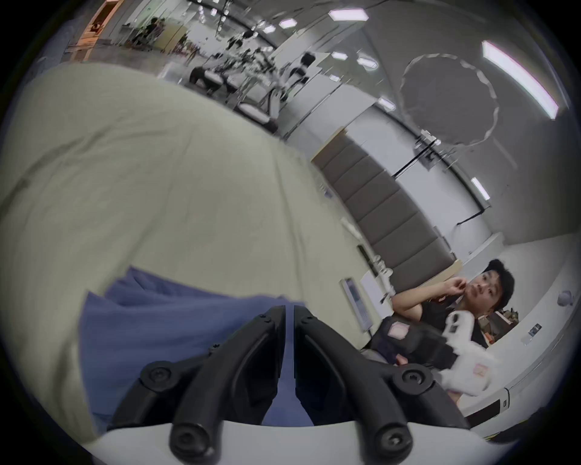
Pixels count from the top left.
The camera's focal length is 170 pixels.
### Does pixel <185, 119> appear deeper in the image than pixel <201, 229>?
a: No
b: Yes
b: Yes

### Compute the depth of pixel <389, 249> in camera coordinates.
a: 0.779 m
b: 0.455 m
a: 0.779 m

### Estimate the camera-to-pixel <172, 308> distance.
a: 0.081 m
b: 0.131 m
b: 0.131 m

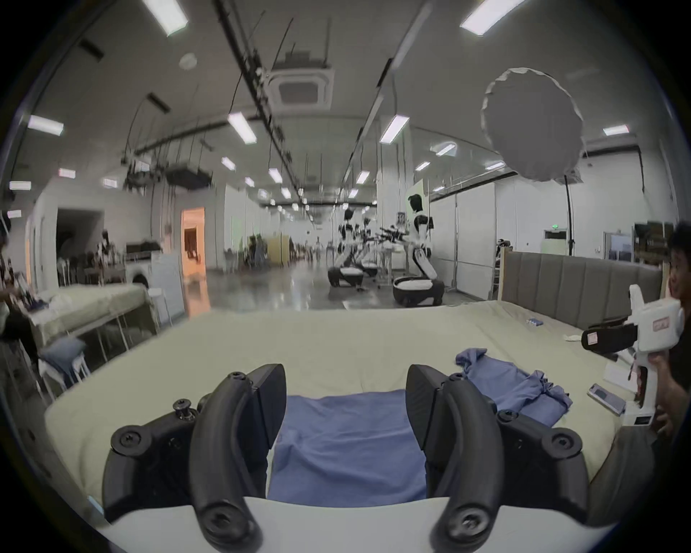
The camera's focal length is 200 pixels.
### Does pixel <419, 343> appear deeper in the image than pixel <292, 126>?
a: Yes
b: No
b: No

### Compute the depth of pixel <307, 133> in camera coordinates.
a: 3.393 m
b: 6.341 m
b: 6.341 m

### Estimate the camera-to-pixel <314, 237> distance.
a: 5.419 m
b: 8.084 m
b: 8.084 m

